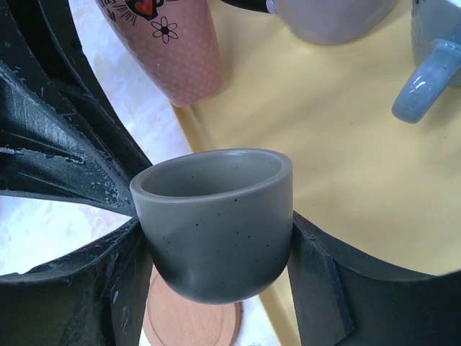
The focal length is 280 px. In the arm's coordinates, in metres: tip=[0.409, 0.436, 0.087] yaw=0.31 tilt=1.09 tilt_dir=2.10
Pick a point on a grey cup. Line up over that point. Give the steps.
Grey cup: at (215, 209)
Spot straight below the gripper: (223, 213)
Gap right in the picture ≈ 0.023 m, ignoring height (the point only appears left of the landing spot because of the viewpoint)
Gap up in the picture ≈ -0.001 m
Picture right, in the arm's axes = (cos(yaw), sin(yaw)) = (cos(0.31), sin(0.31)) = (0.952, 0.305)
Picture up, in the arm's axes = (-sin(yaw), cos(yaw)) = (-0.305, 0.952)
Move = gap right * picture right + gap up * picture up = 0.023 * (0.952, 0.305) + (-0.001) * (-0.305, 0.952) = (0.022, 0.006) m
New position = tip + move = (0.409, 0.436) + (0.022, 0.006) = (0.431, 0.442) m
Distance to move = sqrt(0.022^2 + 0.006^2) = 0.023 m
Lined up before moving (within 0.02 m)? 0.023 >= 0.02, so no
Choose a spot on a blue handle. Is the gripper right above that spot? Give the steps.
Blue handle: at (433, 75)
Spot straight below the gripper: (223, 213)
Gap right in the picture ≈ 0.096 m
Gap up in the picture ≈ 0.053 m
Picture right, in the arm's axes = (cos(yaw), sin(yaw)) = (cos(0.31), sin(0.31)) = (0.952, 0.305)
Picture up, in the arm's axes = (-sin(yaw), cos(yaw)) = (-0.305, 0.952)
Move = gap right * picture right + gap up * picture up = 0.096 * (0.952, 0.305) + 0.053 * (-0.305, 0.952) = (0.075, 0.080) m
New position = tip + move = (0.409, 0.436) + (0.075, 0.080) = (0.484, 0.516) m
Distance to move = sqrt(0.075^2 + 0.080^2) = 0.110 m
Lined up (within 0.02 m)? 0.110 >= 0.02, so no
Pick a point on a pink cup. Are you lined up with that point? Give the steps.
Pink cup: at (168, 35)
Spot straight below the gripper: (223, 213)
Gap right in the picture ≈ -0.034 m
Gap up in the picture ≈ 0.107 m
Picture right, in the arm's axes = (cos(yaw), sin(yaw)) = (cos(0.31), sin(0.31)) = (0.952, 0.305)
Picture up, in the arm's axes = (-sin(yaw), cos(yaw)) = (-0.305, 0.952)
Move = gap right * picture right + gap up * picture up = -0.034 * (0.952, 0.305) + 0.107 * (-0.305, 0.952) = (-0.065, 0.091) m
New position = tip + move = (0.409, 0.436) + (-0.065, 0.091) = (0.344, 0.527) m
Distance to move = sqrt((-0.065)^2 + 0.091^2) = 0.112 m
Lined up (within 0.02 m)? 0.112 >= 0.02, so no
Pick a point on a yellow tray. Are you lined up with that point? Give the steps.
Yellow tray: at (378, 178)
Spot straight below the gripper: (223, 213)
Gap right in the picture ≈ 0.081 m
Gap up in the picture ≈ 0.022 m
Picture right, in the arm's axes = (cos(yaw), sin(yaw)) = (cos(0.31), sin(0.31)) = (0.952, 0.305)
Picture up, in the arm's axes = (-sin(yaw), cos(yaw)) = (-0.305, 0.952)
Move = gap right * picture right + gap up * picture up = 0.081 * (0.952, 0.305) + 0.022 * (-0.305, 0.952) = (0.070, 0.046) m
New position = tip + move = (0.409, 0.436) + (0.070, 0.046) = (0.479, 0.482) m
Distance to move = sqrt(0.070^2 + 0.046^2) = 0.084 m
Lined up (within 0.02 m)? 0.084 >= 0.02, so no
